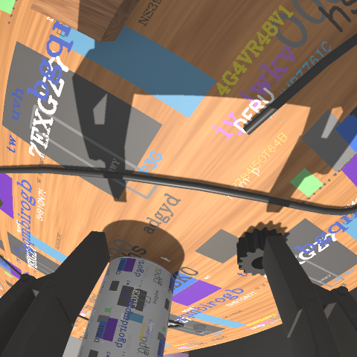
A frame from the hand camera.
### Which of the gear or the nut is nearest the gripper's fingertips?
Looks like the gear.

